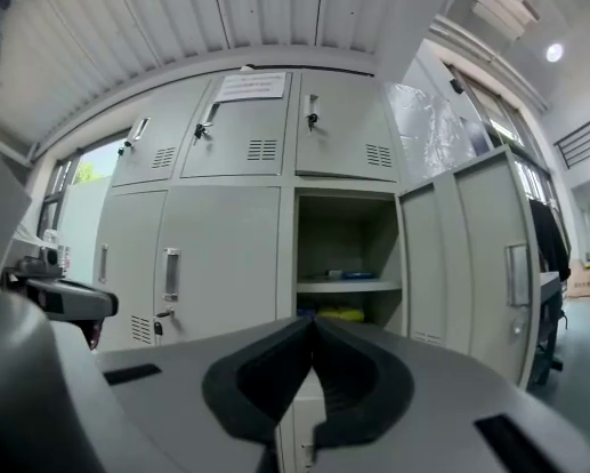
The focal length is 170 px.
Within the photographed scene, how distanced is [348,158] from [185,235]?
1.347 ft

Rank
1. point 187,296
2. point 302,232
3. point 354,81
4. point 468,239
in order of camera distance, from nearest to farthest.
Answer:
point 468,239 → point 187,296 → point 354,81 → point 302,232

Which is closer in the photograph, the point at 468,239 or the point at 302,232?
the point at 468,239

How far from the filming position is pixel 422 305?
29.4 cm

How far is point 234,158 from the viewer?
392 mm

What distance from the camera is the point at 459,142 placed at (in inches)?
17.59

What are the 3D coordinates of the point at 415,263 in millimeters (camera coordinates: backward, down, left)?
(-322, 61, -263)

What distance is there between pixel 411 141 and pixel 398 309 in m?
0.515

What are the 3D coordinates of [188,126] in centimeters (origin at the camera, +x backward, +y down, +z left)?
(-42.1, -32.2, 32.2)

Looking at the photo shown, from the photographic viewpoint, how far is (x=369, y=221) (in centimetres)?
63.9

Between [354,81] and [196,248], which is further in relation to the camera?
[354,81]

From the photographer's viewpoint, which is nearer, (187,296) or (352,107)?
(187,296)

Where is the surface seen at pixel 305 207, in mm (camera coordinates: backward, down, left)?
(-497, -85, -30)

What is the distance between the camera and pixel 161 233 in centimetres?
36.3

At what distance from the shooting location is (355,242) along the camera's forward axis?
2.448ft

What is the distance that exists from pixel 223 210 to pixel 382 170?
1.263ft

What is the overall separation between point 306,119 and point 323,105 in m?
0.076

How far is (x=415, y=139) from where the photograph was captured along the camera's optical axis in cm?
43.6

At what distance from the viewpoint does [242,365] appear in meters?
0.048

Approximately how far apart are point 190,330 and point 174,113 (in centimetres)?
63.5

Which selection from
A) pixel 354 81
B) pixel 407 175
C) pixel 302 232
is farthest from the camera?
pixel 302 232

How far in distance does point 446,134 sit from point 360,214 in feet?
1.601

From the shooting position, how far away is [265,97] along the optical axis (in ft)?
1.411
